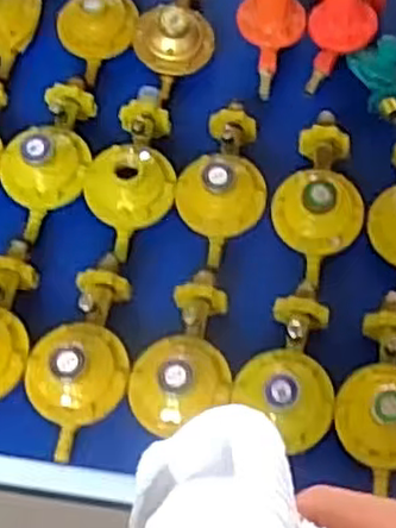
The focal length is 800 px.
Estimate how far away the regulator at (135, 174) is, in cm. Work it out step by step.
Opposite edges: (149, 86), (120, 261)
Real size ≈ 17.0 cm
Apparent size = √((149 - 120)² + (261 - 86)²) = 177 px
Depth = focal length × real size / apparent size = 800 × 17.0 / 177 = 76.8 cm
